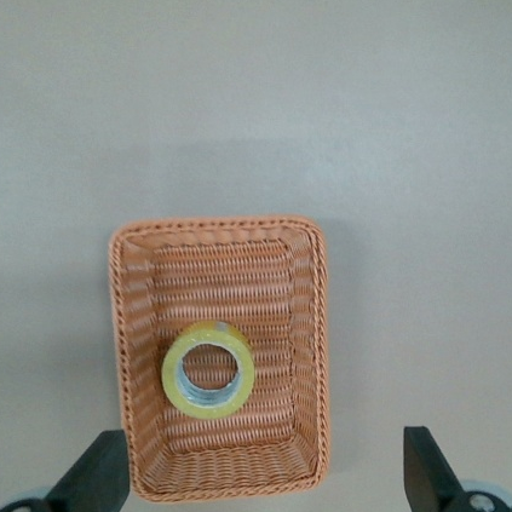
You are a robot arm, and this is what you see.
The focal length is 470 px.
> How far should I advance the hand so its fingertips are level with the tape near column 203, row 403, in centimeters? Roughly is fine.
40 centimeters
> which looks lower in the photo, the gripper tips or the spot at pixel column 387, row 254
The gripper tips
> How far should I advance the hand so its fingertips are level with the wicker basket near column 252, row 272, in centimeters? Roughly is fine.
43 centimeters
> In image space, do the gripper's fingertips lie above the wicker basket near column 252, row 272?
No
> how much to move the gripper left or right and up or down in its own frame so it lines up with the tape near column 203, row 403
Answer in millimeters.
Left: 100 millimeters and down: 156 millimeters
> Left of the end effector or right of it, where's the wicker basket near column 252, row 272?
Left
